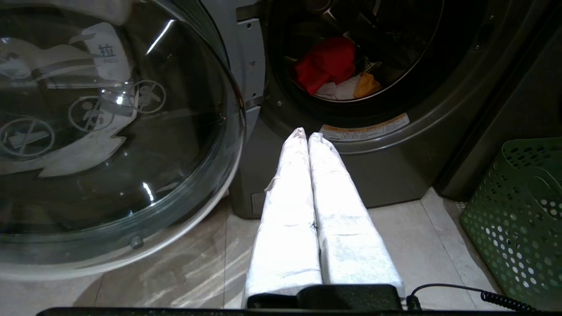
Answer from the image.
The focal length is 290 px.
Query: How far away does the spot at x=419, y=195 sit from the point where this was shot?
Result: 96.2 centimetres.
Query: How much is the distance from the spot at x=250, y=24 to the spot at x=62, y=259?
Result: Looks like 40.5 centimetres.
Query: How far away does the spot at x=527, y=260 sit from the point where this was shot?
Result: It's 67.6 centimetres away.
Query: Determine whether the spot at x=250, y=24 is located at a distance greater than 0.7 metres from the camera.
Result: no
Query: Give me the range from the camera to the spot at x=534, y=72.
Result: Depth: 64.7 centimetres.
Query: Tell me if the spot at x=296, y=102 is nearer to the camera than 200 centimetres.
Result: yes
